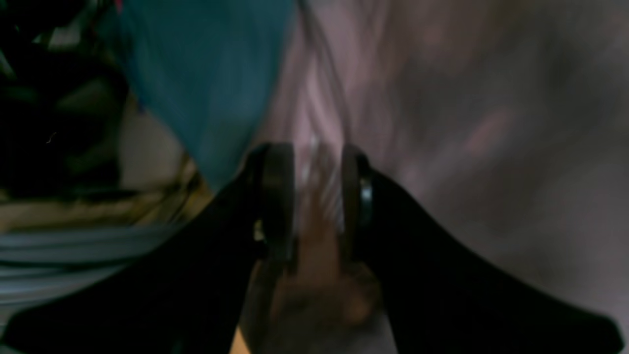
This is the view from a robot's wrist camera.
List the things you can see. I can see two black gripper fingers, a brownish-grey surface, something teal that looks like fabric, a pale bluish-grey striped thing, and some blurry clutter.
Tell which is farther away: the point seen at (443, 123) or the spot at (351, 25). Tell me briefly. the spot at (351, 25)
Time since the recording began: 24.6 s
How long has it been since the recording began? It has been 24.6 seconds since the recording began.
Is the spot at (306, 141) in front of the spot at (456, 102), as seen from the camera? No
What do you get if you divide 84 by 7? 12
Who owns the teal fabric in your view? I can't tell who owns it from a photo.
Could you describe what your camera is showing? It's a dim, blurry view past my two black gripper fingers, with a brownish-grey surface on the right and middle, something teal at the upper left, and a jumble of dark and pale things on the left.
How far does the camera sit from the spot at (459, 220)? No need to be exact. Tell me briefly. Roughly 11 cm from the viewpoint.
